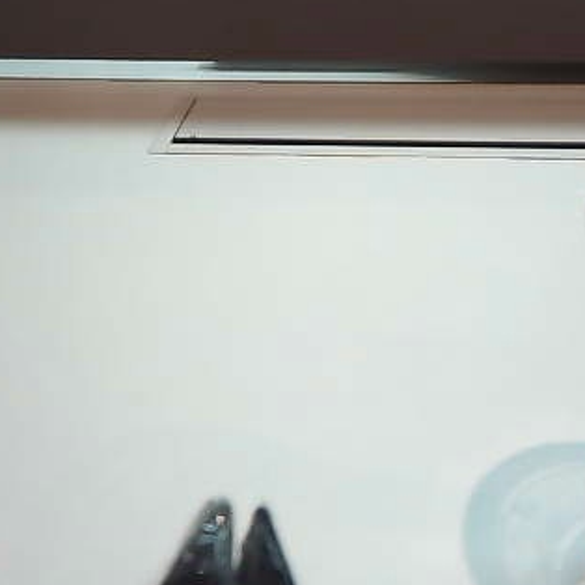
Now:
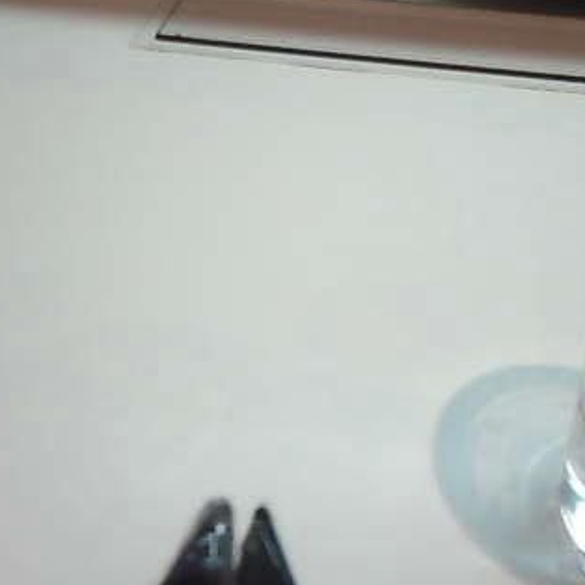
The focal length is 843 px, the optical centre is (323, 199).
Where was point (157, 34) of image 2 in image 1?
[173, 137]
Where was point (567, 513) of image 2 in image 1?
out of view
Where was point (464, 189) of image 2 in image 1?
[478, 267]
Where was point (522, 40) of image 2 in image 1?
[525, 111]
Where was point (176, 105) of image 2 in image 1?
[195, 207]
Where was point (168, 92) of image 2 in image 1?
[187, 194]
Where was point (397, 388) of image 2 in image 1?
[426, 477]
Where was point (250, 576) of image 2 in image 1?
on the gripper
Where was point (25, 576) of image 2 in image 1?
out of view
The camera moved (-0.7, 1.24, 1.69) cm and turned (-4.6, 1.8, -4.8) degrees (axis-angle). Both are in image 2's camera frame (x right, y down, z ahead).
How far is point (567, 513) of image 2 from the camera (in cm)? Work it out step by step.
In image 1: out of view, so can't triangulate
Estimated depth ≈ 26.0 cm
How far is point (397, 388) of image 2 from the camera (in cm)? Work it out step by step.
In image 1: (426, 477)
Lens distortion: small
Without the rotation = (426, 477) rotated by (4.6, -1.8, 4.8) degrees = (377, 409)
Disparity in y = 409 - 388 = 21 px
Pixels from centre = 409 - 199 = 210 px
Depth = (focal length · move down - pixels from centre · move ahead) / disparity = (843 · 1.24 - 210 · 1.69) / 21 = (1045.32 - 354.9) / 21 = 690.42 / 21 = 32.9 cm
